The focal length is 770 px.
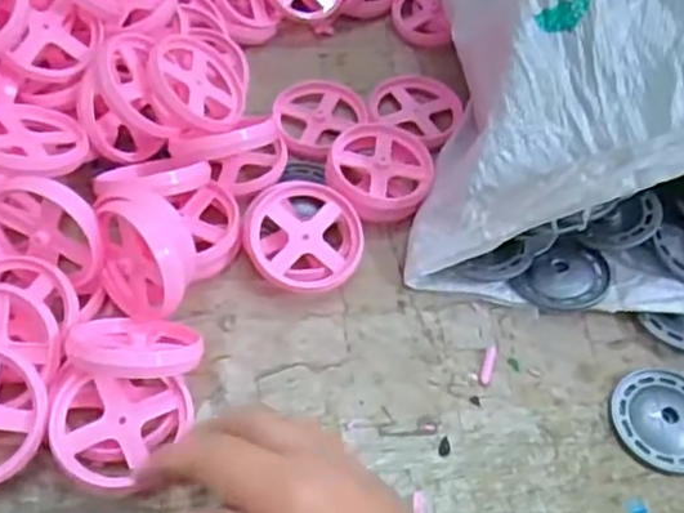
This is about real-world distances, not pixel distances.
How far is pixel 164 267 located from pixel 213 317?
0.177 ft

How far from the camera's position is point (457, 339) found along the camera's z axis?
42.5 cm

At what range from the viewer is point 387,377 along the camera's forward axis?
40.8 centimetres

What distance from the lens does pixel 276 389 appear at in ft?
1.31

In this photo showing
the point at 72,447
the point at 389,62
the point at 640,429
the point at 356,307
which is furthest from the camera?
the point at 389,62

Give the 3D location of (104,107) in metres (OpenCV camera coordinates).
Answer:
(-0.137, -0.086, 0.445)

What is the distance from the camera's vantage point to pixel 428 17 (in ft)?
1.90

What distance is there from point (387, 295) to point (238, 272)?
86 mm

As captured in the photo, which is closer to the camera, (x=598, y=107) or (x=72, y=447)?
(x=72, y=447)

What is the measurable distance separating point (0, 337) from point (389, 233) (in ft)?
0.73

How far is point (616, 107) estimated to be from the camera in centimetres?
41.6

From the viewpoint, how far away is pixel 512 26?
1.369 ft

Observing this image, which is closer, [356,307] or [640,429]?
[640,429]

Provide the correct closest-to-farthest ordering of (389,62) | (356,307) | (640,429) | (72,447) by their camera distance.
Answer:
(72,447), (640,429), (356,307), (389,62)

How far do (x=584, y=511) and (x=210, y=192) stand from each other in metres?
0.26

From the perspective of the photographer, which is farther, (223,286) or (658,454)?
(223,286)

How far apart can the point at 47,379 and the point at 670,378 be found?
1.064 feet

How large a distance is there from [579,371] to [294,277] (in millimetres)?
165

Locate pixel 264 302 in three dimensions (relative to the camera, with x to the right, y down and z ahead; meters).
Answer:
(-0.043, 0.026, 0.429)

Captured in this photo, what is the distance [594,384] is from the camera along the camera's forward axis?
0.41m

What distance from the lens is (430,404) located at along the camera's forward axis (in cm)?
39.9

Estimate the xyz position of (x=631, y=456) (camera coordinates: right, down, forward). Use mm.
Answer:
(148, 102, 388)

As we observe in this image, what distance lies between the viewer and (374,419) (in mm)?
393
